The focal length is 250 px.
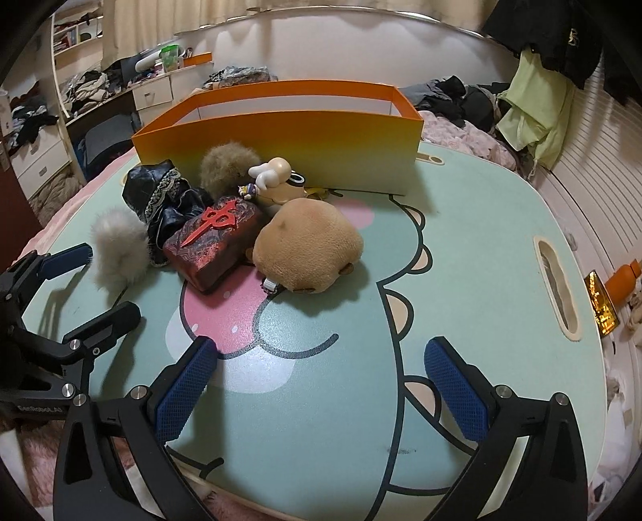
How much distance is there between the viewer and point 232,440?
8.2cm

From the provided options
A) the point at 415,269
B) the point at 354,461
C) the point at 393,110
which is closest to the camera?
the point at 354,461

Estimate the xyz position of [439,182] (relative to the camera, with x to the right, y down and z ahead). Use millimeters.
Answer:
(112, -81, 200)

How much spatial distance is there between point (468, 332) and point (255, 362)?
0.110 m

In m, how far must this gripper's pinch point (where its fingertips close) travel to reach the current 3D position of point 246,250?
0.062

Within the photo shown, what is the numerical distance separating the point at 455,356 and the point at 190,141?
214 mm

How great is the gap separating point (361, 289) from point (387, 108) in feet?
0.663

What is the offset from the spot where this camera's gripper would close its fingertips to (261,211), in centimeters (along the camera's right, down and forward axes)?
(-3.5, -7.0, 0.7)

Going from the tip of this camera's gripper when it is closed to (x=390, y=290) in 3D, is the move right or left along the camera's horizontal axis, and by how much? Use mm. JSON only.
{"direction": "right", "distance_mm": 38}

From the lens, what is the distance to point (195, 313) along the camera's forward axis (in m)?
0.120

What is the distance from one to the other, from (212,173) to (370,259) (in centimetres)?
11.1

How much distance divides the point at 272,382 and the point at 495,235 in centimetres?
18.9

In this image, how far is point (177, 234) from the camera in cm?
12.0

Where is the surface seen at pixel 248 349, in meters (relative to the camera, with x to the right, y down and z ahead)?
(-0.034, 0.038, 0.109)

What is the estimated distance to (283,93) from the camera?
21.8cm

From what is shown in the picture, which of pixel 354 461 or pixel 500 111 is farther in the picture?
pixel 500 111

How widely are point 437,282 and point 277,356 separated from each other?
3.86 inches

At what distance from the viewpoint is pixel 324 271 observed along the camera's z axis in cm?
11.0

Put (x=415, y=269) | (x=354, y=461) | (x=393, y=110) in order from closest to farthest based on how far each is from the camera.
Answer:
(x=354, y=461), (x=415, y=269), (x=393, y=110)

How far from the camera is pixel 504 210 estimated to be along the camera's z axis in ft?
0.593

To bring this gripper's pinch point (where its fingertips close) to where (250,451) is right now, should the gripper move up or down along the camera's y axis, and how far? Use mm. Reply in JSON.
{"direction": "down", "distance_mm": 40}

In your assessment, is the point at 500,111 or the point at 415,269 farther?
the point at 500,111

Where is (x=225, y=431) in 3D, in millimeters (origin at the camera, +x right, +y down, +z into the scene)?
(-41, 70, 84)

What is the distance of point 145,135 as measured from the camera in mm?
144

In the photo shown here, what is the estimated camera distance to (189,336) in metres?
0.112

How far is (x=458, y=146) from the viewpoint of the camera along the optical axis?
20.54 inches

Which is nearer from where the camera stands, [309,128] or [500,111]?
[309,128]
